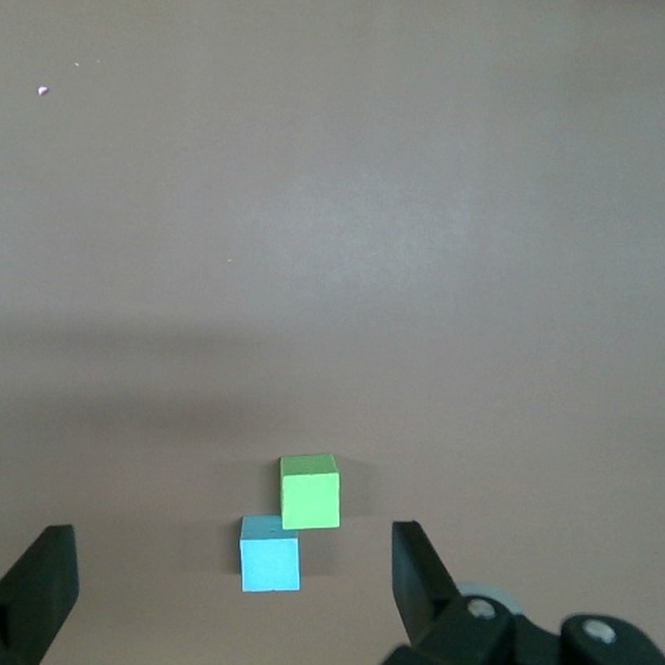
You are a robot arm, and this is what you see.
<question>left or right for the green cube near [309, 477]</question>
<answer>Right</answer>
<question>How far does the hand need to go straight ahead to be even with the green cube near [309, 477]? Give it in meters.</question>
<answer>About 0.379 m</answer>
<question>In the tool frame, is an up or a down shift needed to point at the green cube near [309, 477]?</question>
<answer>Down</answer>
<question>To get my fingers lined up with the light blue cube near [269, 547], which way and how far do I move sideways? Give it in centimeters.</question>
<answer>Right by 1.3 cm</answer>
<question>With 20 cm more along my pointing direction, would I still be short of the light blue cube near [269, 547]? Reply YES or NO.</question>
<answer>YES</answer>
